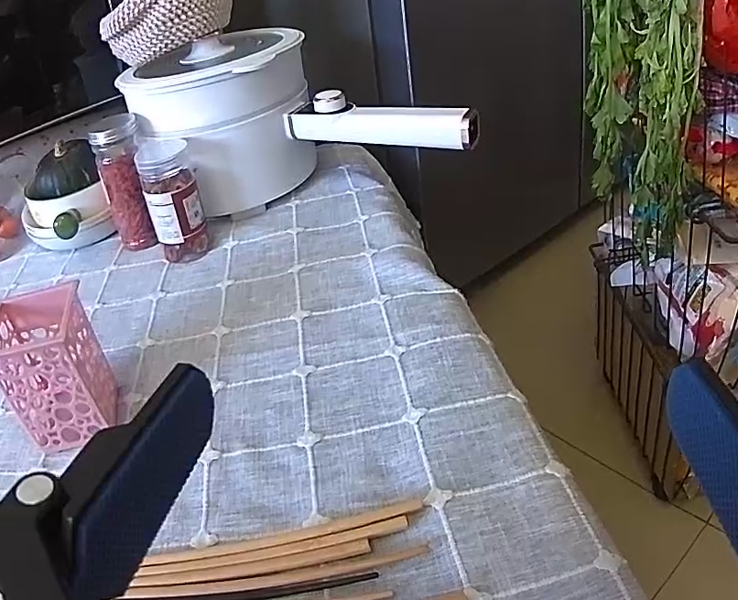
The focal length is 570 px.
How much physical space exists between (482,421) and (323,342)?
15.3 centimetres

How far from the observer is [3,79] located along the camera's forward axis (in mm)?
638

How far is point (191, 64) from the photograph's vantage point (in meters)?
0.588

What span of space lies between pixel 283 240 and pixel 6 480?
367 mm

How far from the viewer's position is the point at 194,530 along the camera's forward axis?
0.323 meters

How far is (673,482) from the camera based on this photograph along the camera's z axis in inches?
21.12

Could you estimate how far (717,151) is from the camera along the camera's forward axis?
364 millimetres

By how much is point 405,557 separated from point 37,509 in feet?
0.826

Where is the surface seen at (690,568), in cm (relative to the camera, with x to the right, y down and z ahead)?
(34.9, 32.6, 51.8)

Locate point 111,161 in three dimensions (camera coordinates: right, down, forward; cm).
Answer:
(-28.6, -14.0, 56.0)

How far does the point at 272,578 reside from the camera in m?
0.286

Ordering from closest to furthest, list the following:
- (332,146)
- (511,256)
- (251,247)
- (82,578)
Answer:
(82,578) < (251,247) < (332,146) < (511,256)

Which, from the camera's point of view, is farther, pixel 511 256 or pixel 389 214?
pixel 511 256

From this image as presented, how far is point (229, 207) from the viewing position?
62.5 cm

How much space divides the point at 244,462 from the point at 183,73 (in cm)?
40.1

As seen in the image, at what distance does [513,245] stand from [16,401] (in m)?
0.831

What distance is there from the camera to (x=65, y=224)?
56.9 cm

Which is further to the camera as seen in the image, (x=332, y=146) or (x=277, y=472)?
(x=332, y=146)

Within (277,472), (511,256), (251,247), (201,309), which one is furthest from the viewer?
(511,256)

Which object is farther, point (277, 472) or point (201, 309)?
point (201, 309)

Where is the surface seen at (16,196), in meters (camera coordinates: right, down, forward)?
(-0.533, -0.130, 0.716)

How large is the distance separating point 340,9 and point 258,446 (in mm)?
622

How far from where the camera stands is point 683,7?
0.268 metres
